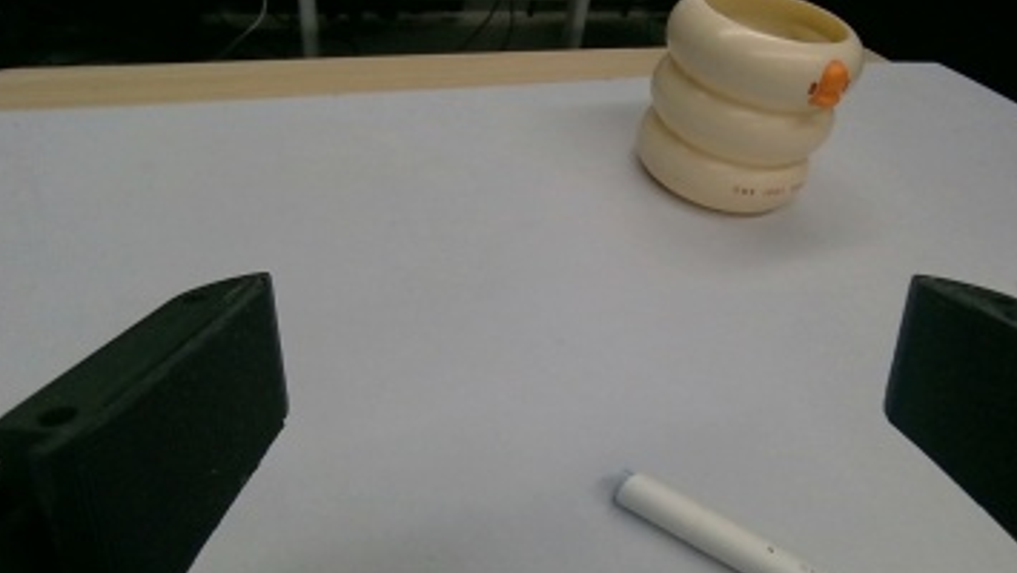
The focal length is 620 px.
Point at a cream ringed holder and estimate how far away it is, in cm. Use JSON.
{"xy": [746, 98], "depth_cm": 30.8}
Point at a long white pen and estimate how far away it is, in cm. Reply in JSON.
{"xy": [760, 554], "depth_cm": 19.5}
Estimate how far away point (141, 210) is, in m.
0.276
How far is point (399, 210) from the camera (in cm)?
30.9
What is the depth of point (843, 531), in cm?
21.7
